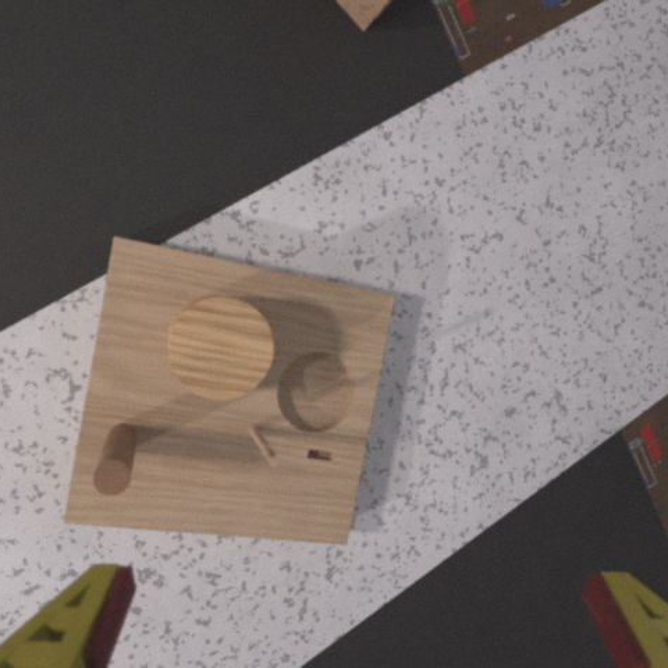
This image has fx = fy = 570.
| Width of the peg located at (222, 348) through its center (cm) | 4.4 centimetres |
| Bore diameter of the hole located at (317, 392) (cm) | 4.2 centimetres |
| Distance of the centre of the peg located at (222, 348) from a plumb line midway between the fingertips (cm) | 2.5 centimetres |
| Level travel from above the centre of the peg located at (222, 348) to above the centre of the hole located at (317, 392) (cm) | 5.9 centimetres |
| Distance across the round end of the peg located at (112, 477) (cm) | 1.4 centimetres |
